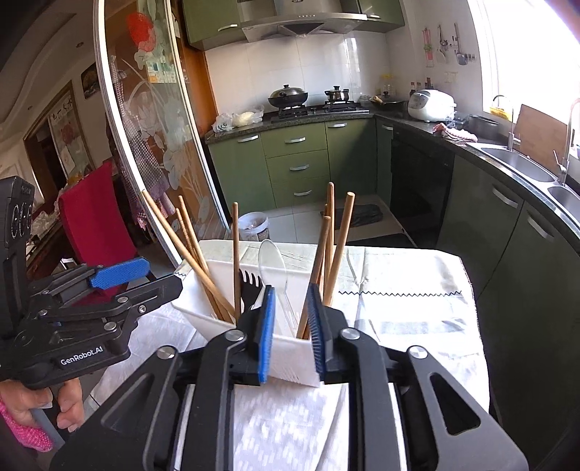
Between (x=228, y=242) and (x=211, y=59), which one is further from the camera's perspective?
(x=211, y=59)

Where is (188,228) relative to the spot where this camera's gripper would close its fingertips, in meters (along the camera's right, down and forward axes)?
(-0.096, -0.047, 0.069)

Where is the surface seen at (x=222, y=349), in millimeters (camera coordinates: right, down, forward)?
(-23, 38, 69)

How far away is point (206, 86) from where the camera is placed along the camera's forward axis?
5.067 ft

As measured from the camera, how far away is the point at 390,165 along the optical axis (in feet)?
4.598

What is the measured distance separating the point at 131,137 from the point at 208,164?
92.2 cm

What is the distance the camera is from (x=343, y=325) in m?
0.089

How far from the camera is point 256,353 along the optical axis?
7.2 centimetres

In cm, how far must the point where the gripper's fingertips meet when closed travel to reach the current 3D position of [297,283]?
6.0

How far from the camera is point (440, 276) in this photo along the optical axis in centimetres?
32.3

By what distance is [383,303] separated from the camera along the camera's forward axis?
31.2cm

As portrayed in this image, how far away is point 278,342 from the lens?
0.474 feet

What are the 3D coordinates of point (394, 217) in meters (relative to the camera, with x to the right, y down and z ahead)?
(0.821, -0.163, 1.575)

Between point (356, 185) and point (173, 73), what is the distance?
1.618m

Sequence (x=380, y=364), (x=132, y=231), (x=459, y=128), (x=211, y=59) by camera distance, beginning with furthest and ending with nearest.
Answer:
(x=132, y=231)
(x=211, y=59)
(x=459, y=128)
(x=380, y=364)

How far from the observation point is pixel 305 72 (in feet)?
5.236

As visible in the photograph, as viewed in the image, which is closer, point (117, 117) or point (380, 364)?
point (380, 364)

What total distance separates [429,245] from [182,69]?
1974mm

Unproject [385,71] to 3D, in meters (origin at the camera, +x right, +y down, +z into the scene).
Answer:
(0.940, -1.621, 1.547)

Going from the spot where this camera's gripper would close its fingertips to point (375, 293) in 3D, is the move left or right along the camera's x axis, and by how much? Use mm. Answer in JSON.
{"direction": "right", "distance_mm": 138}

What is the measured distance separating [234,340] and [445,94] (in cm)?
162.8

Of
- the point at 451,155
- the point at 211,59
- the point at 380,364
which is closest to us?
the point at 380,364

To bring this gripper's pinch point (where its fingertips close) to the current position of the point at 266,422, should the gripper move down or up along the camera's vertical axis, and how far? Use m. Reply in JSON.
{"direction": "down", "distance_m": 0.186}

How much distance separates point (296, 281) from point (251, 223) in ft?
4.920

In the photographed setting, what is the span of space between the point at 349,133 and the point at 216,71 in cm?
133.7

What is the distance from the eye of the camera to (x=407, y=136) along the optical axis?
1.032 metres

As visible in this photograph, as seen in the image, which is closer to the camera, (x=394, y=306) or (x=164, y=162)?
(x=394, y=306)
